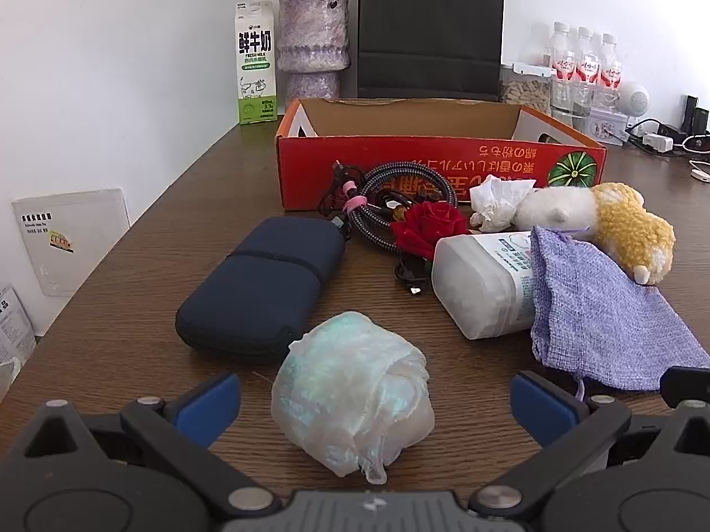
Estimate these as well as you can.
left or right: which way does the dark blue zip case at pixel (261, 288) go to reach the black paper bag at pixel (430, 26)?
right
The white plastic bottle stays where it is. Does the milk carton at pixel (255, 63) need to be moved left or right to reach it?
right
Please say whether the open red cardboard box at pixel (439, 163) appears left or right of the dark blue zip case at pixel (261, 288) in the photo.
right
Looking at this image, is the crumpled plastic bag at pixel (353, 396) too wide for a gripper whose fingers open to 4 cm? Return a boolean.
true
